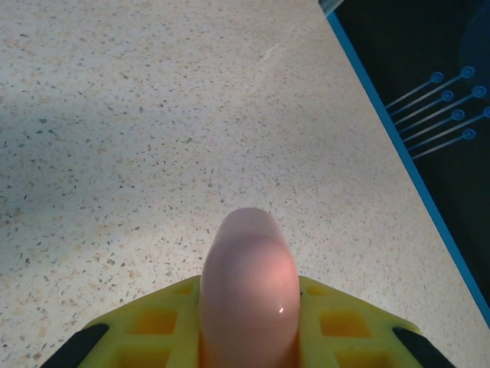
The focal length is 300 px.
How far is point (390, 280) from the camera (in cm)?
36.2
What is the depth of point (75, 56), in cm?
23.1
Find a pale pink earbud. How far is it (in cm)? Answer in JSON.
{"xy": [249, 298], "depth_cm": 5.6}
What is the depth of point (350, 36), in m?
0.599
